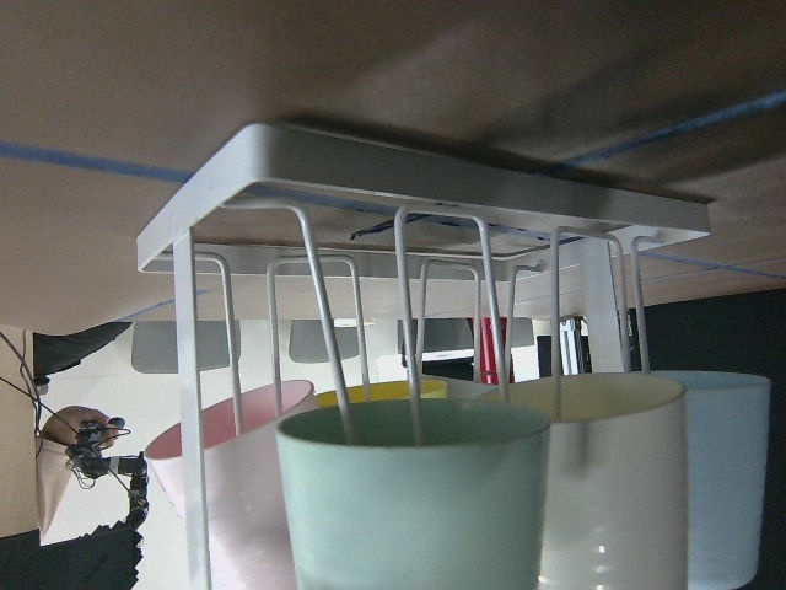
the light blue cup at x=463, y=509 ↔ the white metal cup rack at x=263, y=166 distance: 9.4 cm
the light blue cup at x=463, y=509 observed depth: 12.9 cm
